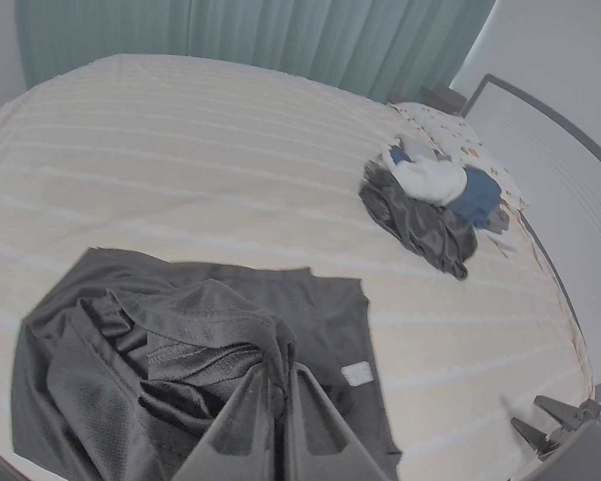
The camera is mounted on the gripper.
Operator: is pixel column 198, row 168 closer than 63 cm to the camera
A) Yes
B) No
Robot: A) Yes
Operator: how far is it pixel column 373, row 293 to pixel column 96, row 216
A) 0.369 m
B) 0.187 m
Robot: A) 0.369 m
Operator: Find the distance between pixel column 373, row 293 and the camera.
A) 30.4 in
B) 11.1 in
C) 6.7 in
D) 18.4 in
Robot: B) 11.1 in
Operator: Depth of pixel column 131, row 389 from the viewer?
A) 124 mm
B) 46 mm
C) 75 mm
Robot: A) 124 mm
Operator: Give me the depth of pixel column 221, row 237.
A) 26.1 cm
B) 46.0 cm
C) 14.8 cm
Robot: A) 26.1 cm
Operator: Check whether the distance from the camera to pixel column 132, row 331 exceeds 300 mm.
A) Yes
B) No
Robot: B) No
